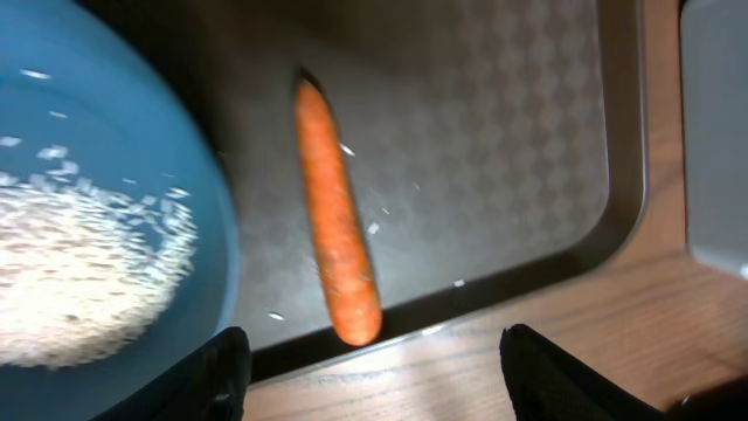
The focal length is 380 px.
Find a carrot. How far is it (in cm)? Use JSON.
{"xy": [336, 222], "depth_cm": 18.1}
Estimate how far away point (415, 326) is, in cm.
21.6
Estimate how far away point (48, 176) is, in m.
0.174
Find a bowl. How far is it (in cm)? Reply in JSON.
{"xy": [105, 176], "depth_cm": 17.8}
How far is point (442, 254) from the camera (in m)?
0.218
